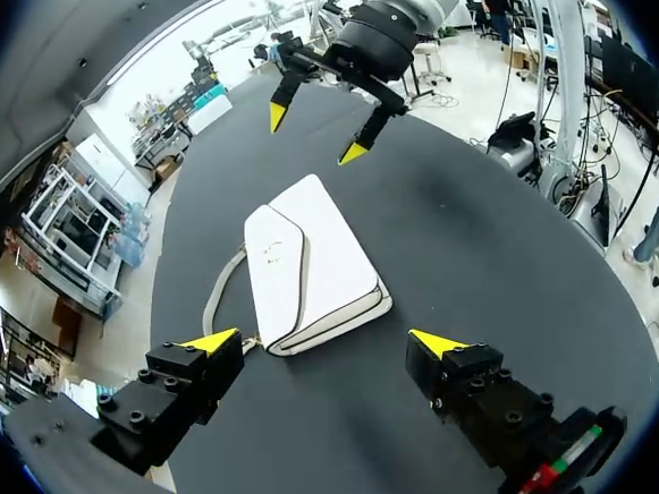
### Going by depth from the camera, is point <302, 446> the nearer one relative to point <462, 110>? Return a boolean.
true

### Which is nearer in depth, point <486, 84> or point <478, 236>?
point <478, 236>

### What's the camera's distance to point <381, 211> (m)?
~0.321 m

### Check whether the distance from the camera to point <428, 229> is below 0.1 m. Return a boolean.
false

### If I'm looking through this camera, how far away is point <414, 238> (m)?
~0.277 m

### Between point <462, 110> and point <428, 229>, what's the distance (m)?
~2.087 m

